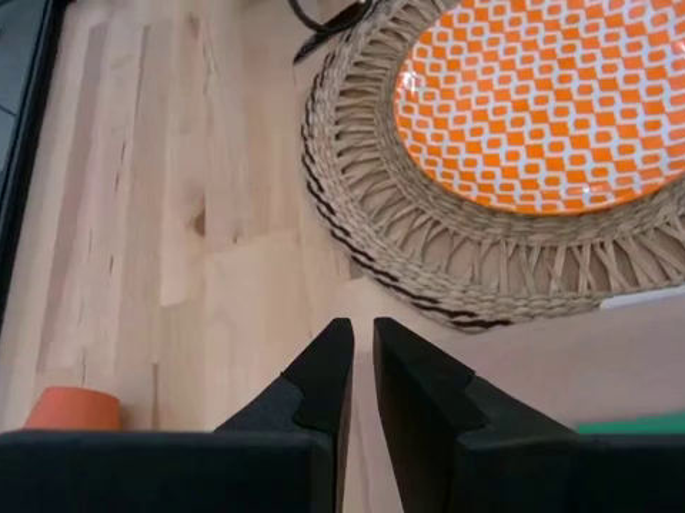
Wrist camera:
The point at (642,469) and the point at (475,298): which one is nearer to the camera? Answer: point at (642,469)
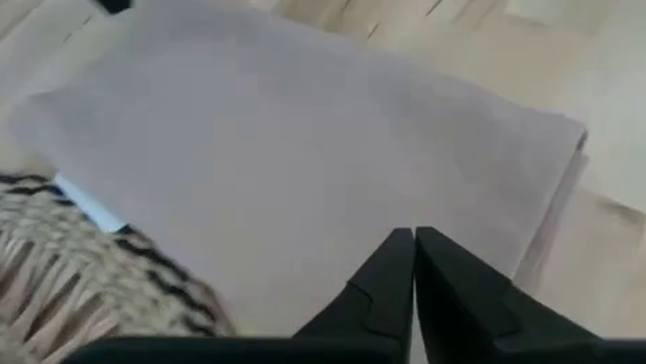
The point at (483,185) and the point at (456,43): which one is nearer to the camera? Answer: point at (483,185)
